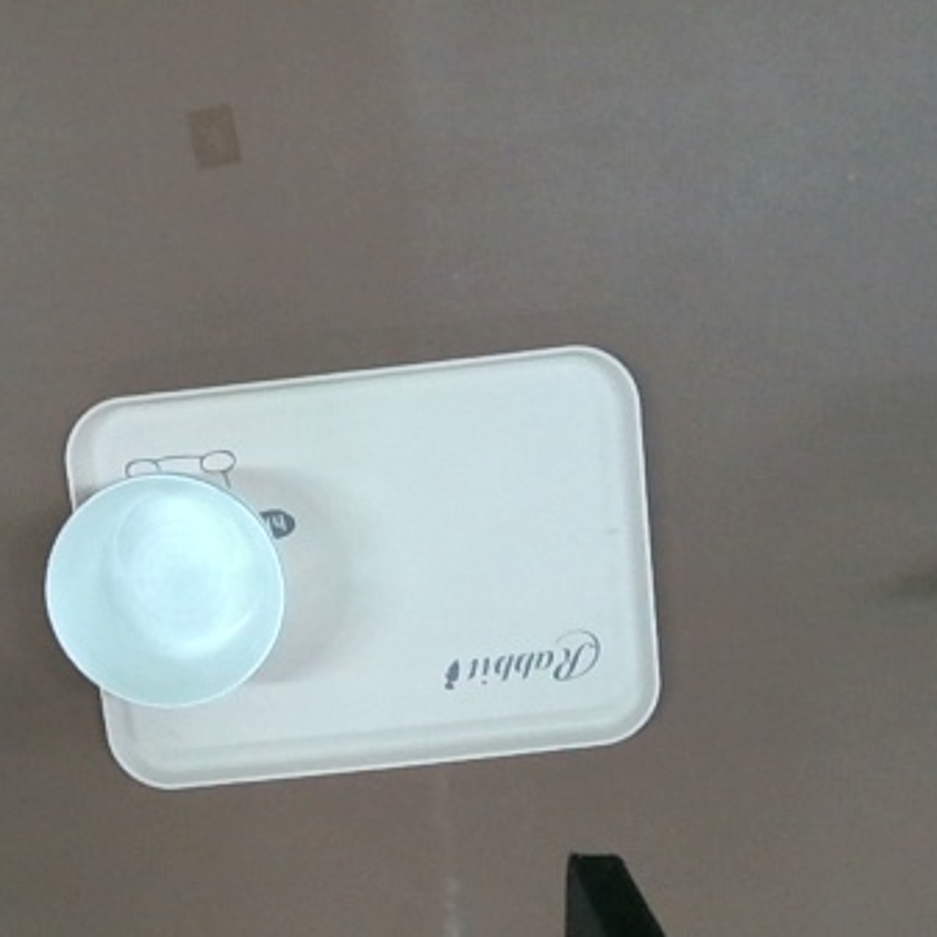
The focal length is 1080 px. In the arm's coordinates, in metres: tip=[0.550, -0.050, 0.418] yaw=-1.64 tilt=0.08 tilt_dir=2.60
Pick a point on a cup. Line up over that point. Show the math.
Cup: pixel (165, 585)
Spot straight below the gripper: (331, 460)
Gap right in the image ≈ -0.090 m
Gap up in the image ≈ -0.064 m
Image right, in the arm's axes = (cos(yaw), sin(yaw)) = (cos(-1.64), sin(-1.64)) = (-0.069, -0.998)
Image up, in the arm's axes = (-sin(yaw), cos(yaw)) = (0.998, -0.069)
Move = gap right * image right + gap up * image up = -0.090 * (-0.069, -0.998) + (-0.064) * (0.998, -0.069) = (-0.058, 0.094) m
New position = tip + move = (0.550, -0.050) + (-0.058, 0.094) = (0.492, 0.044) m
Distance to move = sqrt((-0.058)^2 + 0.094^2) = 0.110 m
Lined up before moving (within 0.02 m)? 0.110 >= 0.02, so no
